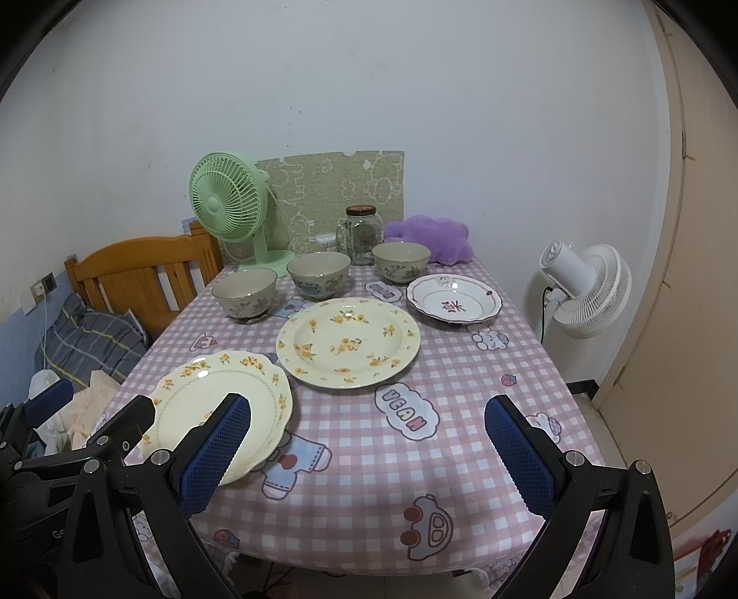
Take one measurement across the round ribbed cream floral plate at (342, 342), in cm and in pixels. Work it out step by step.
Physical size ≈ 20.0 cm
Opposite edges: (276, 343), (419, 343)
Size in pixels = 419 − 276 = 143 px
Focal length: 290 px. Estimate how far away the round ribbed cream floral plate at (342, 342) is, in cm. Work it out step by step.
Depth = focal length × physical size ÷ size in pixels = 290 × 20.0 ÷ 143 = 40.6 cm
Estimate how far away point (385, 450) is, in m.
0.280
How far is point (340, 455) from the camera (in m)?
0.276
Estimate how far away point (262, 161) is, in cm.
64.6
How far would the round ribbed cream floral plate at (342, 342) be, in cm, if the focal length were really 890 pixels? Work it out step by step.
Depth = focal length × physical size ÷ size in pixels = 890 × 20.0 ÷ 143 = 124.5 cm
